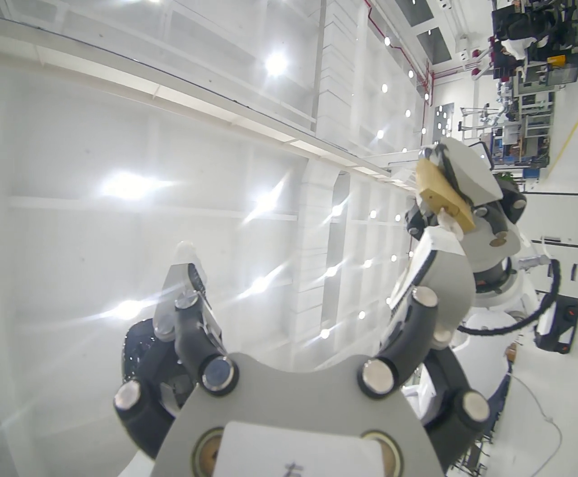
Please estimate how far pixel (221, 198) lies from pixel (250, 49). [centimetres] Close to 183.9 cm.
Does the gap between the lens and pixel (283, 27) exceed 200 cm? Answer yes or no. Yes
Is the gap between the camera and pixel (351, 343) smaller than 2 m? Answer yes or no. No
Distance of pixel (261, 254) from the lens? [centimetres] Looks like 318.6 cm.
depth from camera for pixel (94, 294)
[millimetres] Close to 1838 mm.
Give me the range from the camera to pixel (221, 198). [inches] Around 102.9 in.
